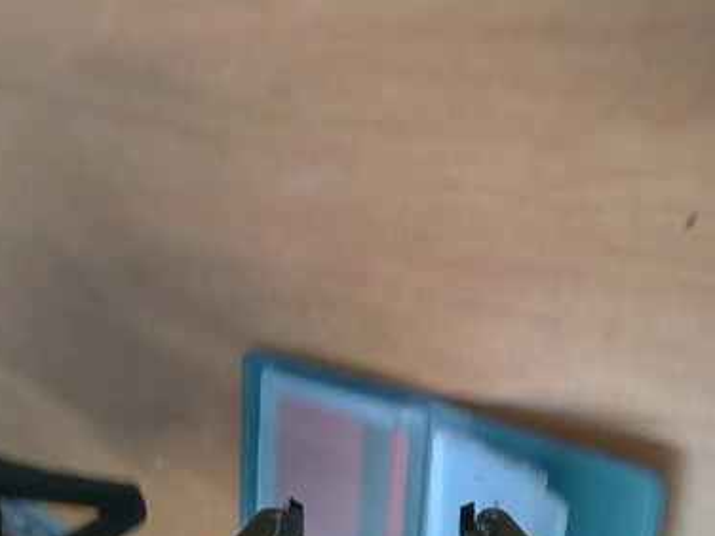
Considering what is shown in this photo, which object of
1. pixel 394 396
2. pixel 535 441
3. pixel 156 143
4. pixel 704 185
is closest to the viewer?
pixel 704 185

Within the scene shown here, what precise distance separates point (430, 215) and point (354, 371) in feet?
0.20

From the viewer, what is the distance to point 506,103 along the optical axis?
0.21m

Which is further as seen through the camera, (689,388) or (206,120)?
(206,120)

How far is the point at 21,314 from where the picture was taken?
0.39 metres

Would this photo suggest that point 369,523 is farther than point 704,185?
Yes

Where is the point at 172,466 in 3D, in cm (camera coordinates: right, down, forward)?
(-8.1, 8.7, 32.7)

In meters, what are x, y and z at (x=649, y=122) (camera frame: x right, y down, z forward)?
(0.075, -0.037, 0.189)

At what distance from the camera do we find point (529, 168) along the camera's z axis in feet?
0.69

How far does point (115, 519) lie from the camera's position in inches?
10.80

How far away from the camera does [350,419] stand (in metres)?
0.24

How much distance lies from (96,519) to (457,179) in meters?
0.18

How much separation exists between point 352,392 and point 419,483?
0.120ft

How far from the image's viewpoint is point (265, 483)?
275 millimetres

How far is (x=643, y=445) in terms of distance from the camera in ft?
0.65

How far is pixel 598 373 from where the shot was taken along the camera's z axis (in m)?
0.20

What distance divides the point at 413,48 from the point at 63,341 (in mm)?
237

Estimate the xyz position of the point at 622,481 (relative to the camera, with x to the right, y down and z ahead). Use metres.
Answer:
(0.070, 0.056, 0.193)

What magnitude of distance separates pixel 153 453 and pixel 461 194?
7.70 inches

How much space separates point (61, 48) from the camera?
0.34 metres

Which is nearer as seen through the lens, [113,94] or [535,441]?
[535,441]

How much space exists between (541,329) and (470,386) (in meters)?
0.03

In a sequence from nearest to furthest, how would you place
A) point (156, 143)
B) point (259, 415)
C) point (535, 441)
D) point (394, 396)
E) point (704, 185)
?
point (704, 185), point (535, 441), point (394, 396), point (259, 415), point (156, 143)
